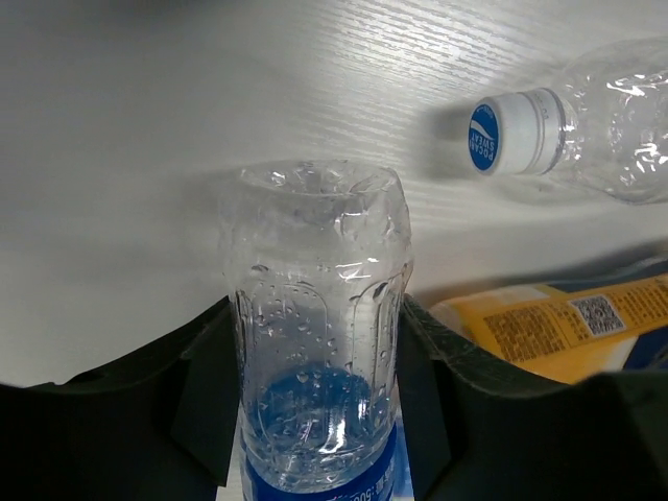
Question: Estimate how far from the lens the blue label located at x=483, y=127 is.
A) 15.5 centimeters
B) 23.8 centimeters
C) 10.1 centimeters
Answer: A

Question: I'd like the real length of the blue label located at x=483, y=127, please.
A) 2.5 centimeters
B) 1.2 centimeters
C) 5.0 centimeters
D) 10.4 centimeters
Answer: A

